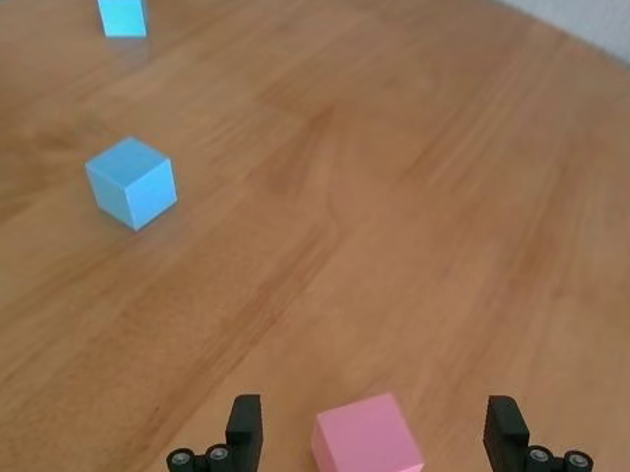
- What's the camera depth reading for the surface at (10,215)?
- Approximately 11.8 inches
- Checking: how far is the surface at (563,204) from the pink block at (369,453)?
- Approximately 8.7 inches
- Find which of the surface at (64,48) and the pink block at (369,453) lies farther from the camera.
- The surface at (64,48)
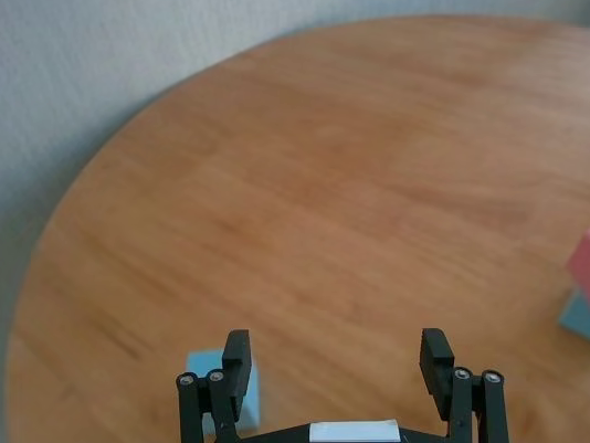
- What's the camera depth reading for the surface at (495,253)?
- Approximately 10.6 inches
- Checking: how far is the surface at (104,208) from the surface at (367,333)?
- Approximately 8.8 inches
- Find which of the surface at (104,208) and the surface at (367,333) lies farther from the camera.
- The surface at (104,208)
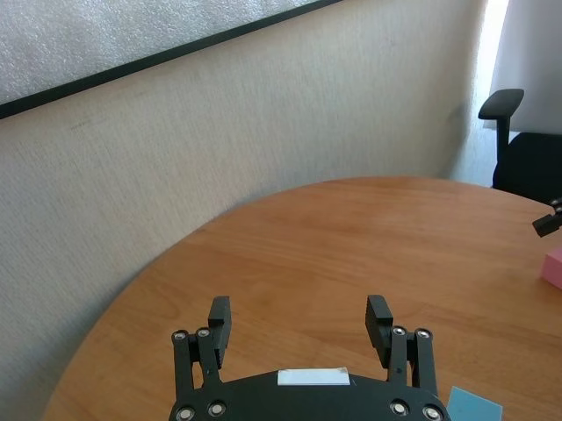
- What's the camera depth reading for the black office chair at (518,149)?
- Approximately 44.7 inches
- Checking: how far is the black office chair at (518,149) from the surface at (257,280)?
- Approximately 44.7 inches
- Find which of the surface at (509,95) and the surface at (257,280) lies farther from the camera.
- The surface at (509,95)
